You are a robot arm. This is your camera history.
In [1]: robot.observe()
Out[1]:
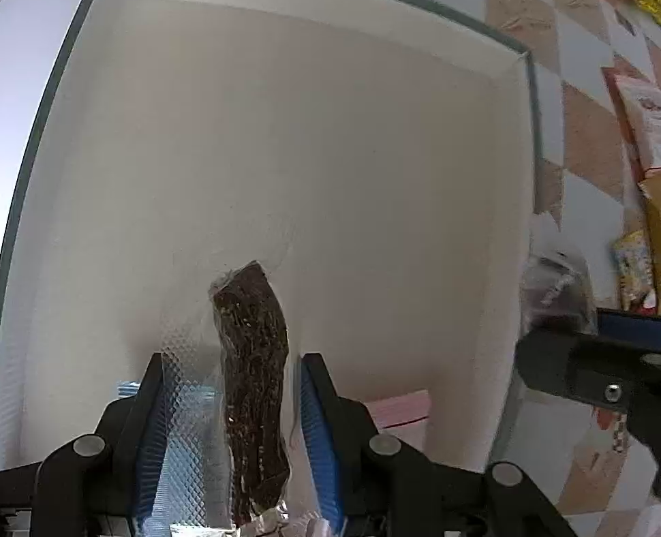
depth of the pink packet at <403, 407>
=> 6.7 inches
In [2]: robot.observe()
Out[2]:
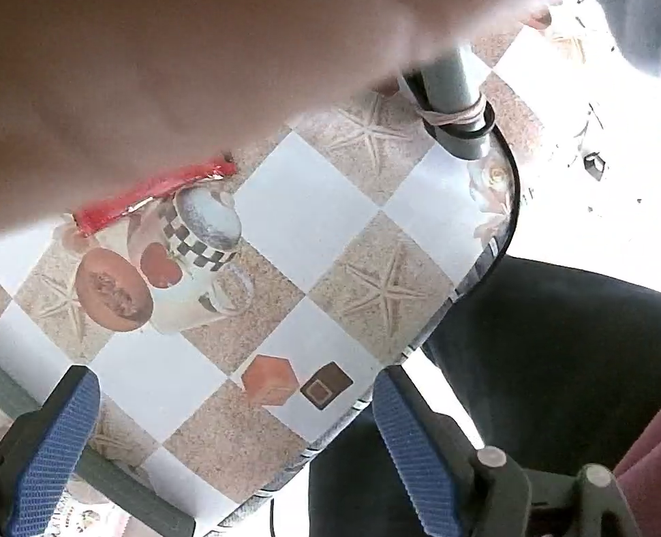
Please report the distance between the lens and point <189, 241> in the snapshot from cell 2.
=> 8.2 inches
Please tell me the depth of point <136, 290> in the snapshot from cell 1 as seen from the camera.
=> 6.2 inches
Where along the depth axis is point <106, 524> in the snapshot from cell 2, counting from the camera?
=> 7.6 inches
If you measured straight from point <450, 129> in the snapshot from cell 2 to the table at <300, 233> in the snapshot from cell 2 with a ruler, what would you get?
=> 3.7 inches
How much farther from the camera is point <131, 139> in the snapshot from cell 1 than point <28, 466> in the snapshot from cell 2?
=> 3.9 inches
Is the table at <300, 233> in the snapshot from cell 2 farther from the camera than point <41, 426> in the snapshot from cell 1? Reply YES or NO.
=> YES
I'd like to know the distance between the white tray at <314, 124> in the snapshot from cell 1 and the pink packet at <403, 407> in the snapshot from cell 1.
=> 5.0 inches
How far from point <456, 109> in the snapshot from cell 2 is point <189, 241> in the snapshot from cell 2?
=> 5.9 inches
